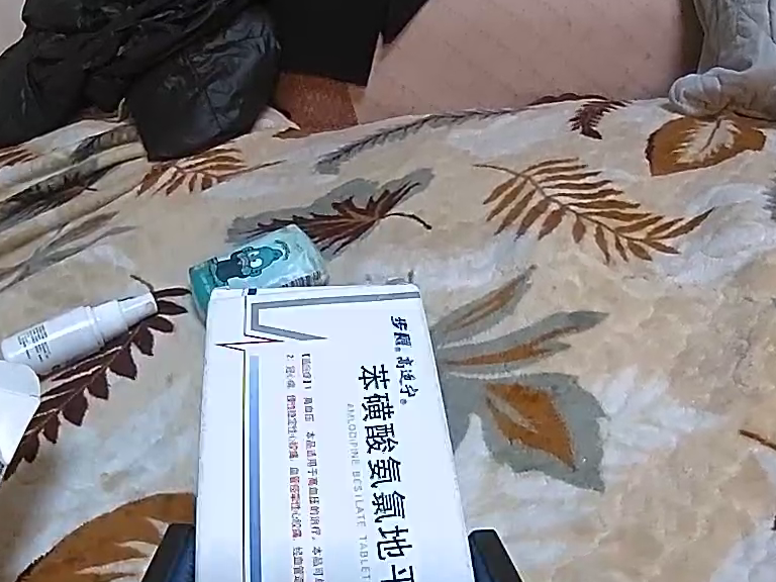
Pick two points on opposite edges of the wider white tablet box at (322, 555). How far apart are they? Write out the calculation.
True size ≈ 5.0 cm
Edge pixels: (193, 579), (465, 530)
Size in the image = √((465 - 193)² + (579 - 530)²) = 276 px
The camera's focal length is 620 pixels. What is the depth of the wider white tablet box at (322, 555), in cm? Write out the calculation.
Depth = focal length · true size / size in the image = 620 · 5.0 / 276 = 11.2 cm
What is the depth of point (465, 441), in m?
0.249
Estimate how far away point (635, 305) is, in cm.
29.0
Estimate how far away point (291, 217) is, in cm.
44.1
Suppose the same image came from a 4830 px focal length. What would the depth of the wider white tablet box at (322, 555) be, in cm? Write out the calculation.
Depth = focal length · true size / size in the image = 4830 · 5.0 / 276 = 87.5 cm
